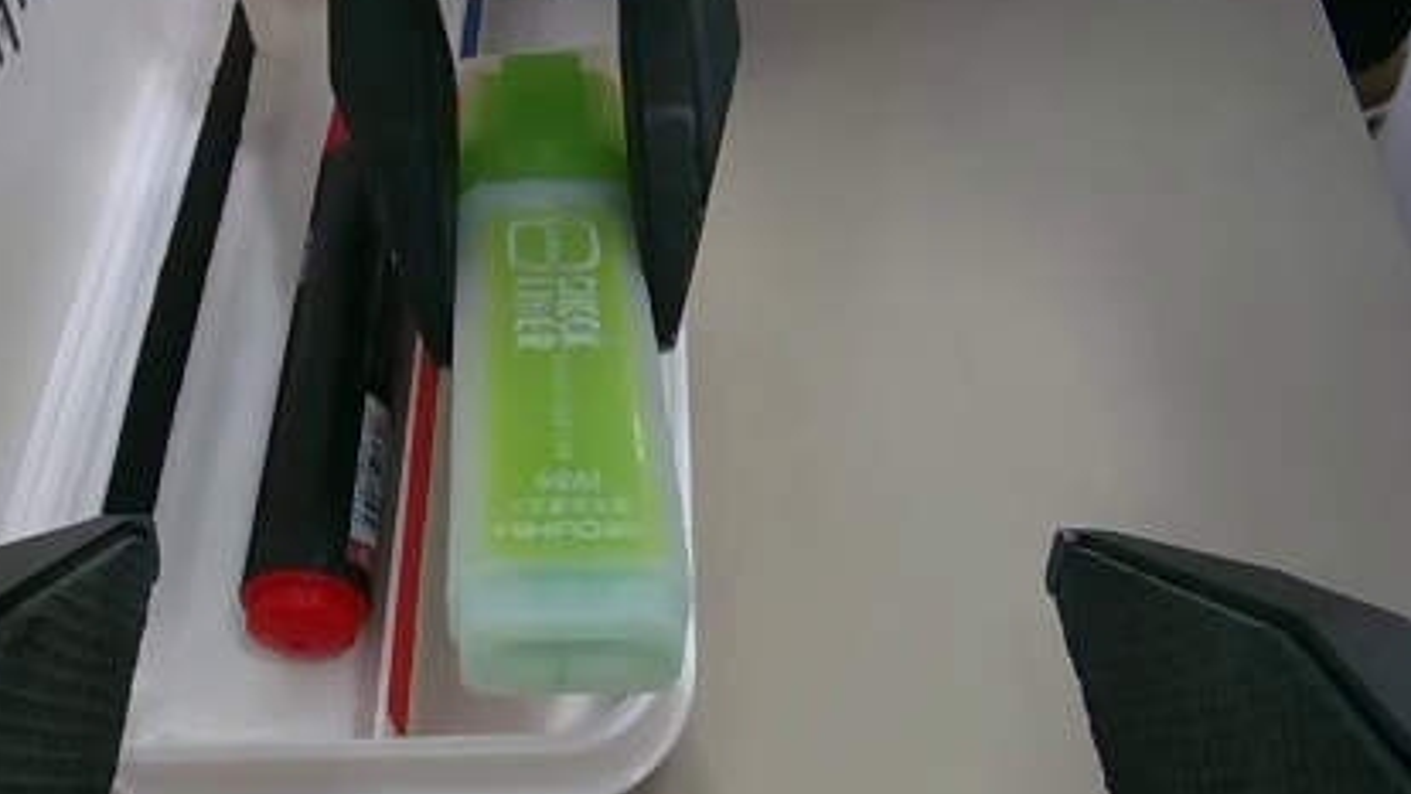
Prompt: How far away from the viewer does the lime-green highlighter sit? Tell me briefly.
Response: About 14.2 cm.

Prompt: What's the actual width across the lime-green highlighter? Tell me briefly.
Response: About 2.5 cm, judging by the image.

